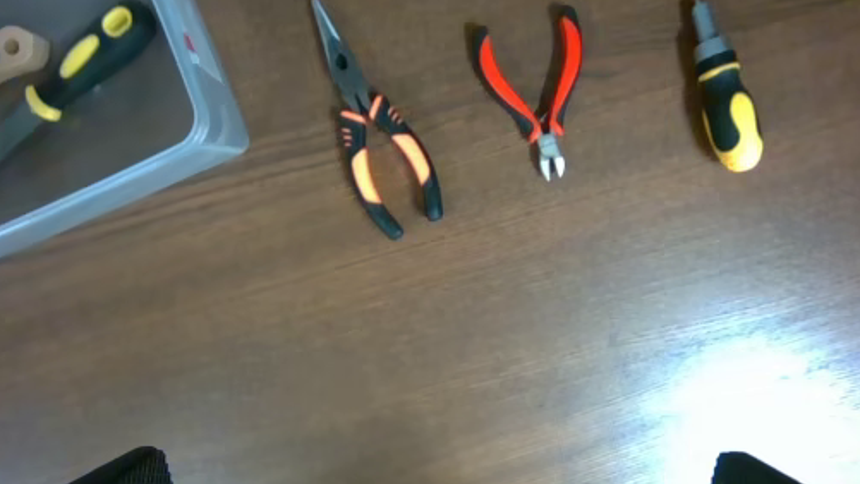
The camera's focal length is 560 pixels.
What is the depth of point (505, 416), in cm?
40.3
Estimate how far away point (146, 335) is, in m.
0.403
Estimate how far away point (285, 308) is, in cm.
39.9
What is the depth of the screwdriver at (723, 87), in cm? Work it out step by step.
Actual size: about 11.3 cm
Opposite edges: (704, 2), (742, 170)
Apparent size = sqrt((742 - 704)^2 + (170 - 2)^2) = 172 px
Depth = focal length * actual size / apparent size = 560 * 11.3 / 172 = 36.8 cm
